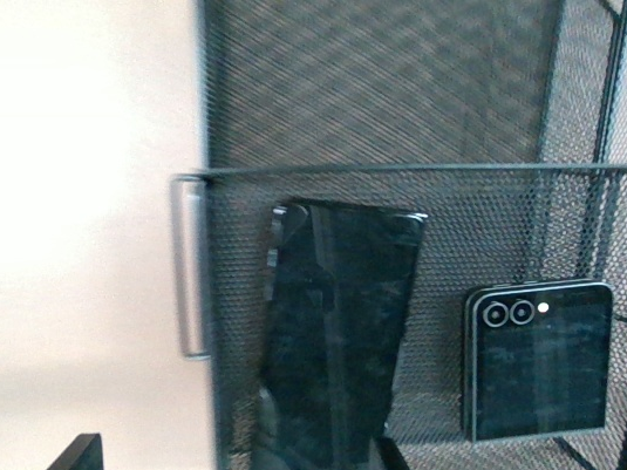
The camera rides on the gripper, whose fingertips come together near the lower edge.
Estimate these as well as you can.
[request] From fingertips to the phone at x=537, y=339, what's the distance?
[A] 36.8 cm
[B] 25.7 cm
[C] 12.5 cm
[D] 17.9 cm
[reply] [D] 17.9 cm
